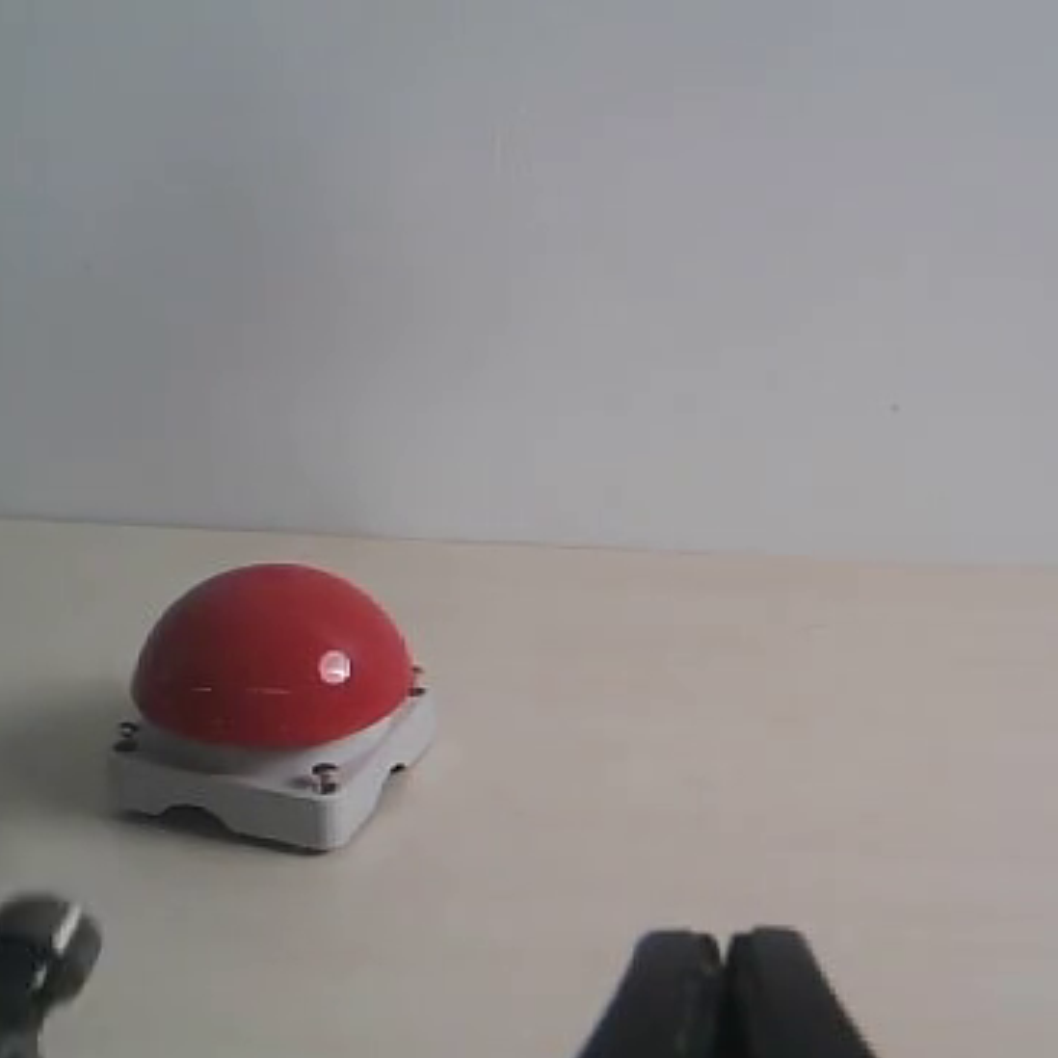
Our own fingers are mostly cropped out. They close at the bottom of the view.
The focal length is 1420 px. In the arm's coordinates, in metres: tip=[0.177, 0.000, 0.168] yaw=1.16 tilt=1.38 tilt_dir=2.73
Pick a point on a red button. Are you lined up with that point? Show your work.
Red button: at (267, 657)
Where the gripper would land if lowered straight down: below the picture
Offset right in the picture: about -0.137 m
Offset up in the picture: about 0.301 m
Picture right, in the arm's axes = (cos(yaw), sin(yaw)) = (cos(1.16), sin(1.16)) = (0.399, 0.917)
Picture up, in the arm's axes = (-sin(yaw), cos(yaw)) = (-0.917, 0.399)
Move = offset right * picture right + offset up * picture up = -0.137 * (0.399, 0.917) + 0.301 * (-0.917, 0.399) = (-0.331, -0.006) m
Target = tip + move = (0.177, 0.000) + (-0.331, -0.006) = (-0.154, -0.006) m
Length of the move = sqrt((-0.331)^2 + (-0.006)^2) = 0.331 m
Lined up (within 0.02 m)? 0.331 >= 0.02, so no
